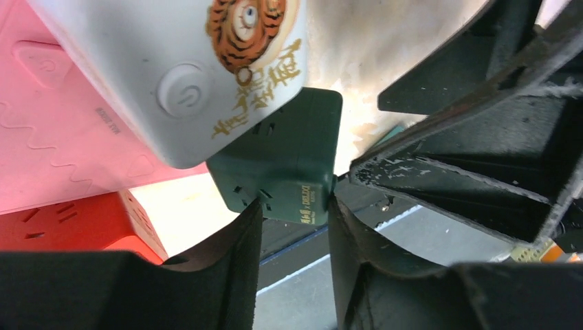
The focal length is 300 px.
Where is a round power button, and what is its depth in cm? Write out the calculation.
Pixel: (183, 87)
Edges: (157, 90), (209, 90)
Apparent size = 209 - 157 = 52 px
Actual size ≈ 1.2 cm
Distance = focal length * actual size / apparent size = 300 * 1.2 / 52 = 6.9 cm
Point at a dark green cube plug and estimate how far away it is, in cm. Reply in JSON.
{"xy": [273, 165], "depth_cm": 12.8}
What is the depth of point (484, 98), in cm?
9.7
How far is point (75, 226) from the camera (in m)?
0.135
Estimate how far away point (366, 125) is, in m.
0.267
